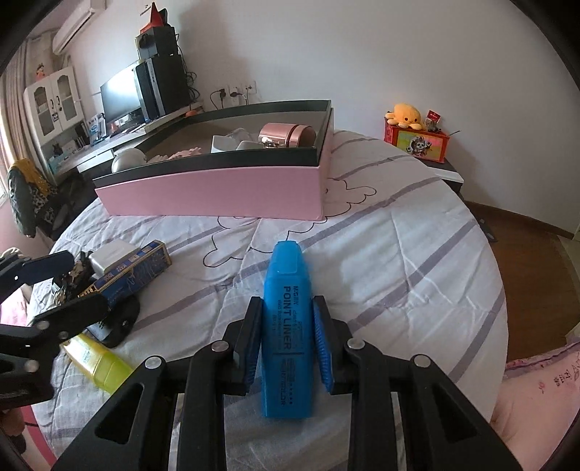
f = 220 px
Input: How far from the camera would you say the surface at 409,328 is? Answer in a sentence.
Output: The range from the camera to the surface at 409,328 is 9.8 centimeters.
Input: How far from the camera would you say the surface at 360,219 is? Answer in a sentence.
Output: The range from the camera to the surface at 360,219 is 16.3 centimeters.
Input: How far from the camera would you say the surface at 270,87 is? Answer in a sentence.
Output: The range from the camera to the surface at 270,87 is 100.7 centimeters.
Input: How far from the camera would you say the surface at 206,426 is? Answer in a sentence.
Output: The range from the camera to the surface at 206,426 is 4.2 centimeters.
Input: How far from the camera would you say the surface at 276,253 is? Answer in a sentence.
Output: The range from the camera to the surface at 276,253 is 13.4 centimeters.
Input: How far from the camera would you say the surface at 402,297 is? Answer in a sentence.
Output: The range from the camera to the surface at 402,297 is 11.2 centimeters.
